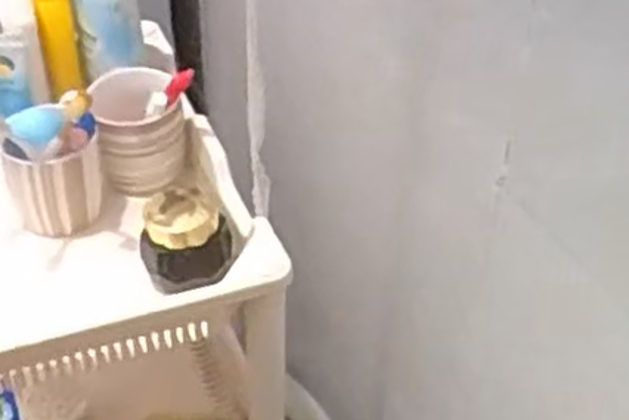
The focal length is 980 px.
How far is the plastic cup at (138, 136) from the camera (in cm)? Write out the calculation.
Edges: (137, 66), (137, 197)
True size: about 11.6 cm
Size in pixels = 197 - 66 = 131 px
Distance = focal length * true size / size in pixels = 980 * 11.6 / 131 = 86.8 cm
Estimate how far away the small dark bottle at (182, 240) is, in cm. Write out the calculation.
Edges: (187, 187), (187, 290)
True size: about 8.2 cm
Size in pixels = 290 - 187 = 103 px
Distance = focal length * true size / size in pixels = 980 * 8.2 / 103 = 78.0 cm
